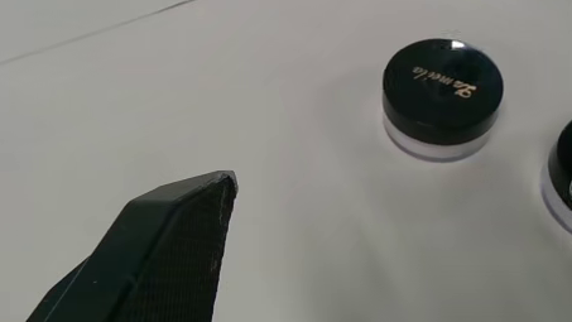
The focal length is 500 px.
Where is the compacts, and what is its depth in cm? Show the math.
Position in the image: (442, 95)
Edges: (383, 92), (503, 92)
Apparent span = 503 - 383 = 120 px
Physical span ≈ 5.2 cm
Distance = focal length · physical span / apparent span = 500 · 5.2 / 120 = 21.7 cm
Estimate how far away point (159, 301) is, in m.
0.066
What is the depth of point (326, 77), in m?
0.258
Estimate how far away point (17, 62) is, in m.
0.279
